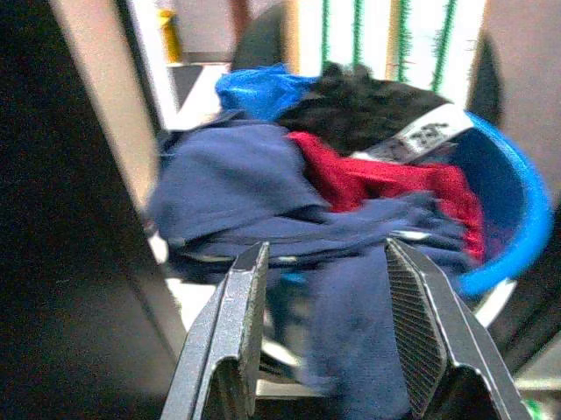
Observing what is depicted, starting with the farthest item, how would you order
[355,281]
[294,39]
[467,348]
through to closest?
[294,39]
[355,281]
[467,348]

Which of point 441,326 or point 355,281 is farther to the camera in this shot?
point 355,281

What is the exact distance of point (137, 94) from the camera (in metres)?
1.055

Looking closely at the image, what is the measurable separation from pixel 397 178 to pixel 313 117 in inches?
4.08

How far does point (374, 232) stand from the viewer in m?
0.240

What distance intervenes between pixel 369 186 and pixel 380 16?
23.1 centimetres

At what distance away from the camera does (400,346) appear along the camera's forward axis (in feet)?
0.304

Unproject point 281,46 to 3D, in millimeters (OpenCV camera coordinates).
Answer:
(-5, -245, 537)

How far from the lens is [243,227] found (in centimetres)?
24.3

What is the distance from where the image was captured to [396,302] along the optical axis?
0.098m

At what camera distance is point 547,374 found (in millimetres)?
706

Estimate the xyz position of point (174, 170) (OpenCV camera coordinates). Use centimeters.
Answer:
(-8.2, -2.9, 26.4)

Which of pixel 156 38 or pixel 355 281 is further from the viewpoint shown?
pixel 156 38

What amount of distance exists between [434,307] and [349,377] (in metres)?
0.126

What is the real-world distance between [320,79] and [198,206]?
196mm

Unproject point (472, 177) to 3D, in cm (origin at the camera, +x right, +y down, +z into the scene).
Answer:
(20.5, -3.5, 38.9)

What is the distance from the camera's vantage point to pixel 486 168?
371 millimetres

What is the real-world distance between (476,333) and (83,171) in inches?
18.71

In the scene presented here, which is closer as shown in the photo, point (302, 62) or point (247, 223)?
point (247, 223)

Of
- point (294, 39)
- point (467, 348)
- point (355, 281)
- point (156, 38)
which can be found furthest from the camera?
point (156, 38)

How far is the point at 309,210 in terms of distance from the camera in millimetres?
260

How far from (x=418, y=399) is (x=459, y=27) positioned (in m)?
0.484

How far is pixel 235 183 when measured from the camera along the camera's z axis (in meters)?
0.254
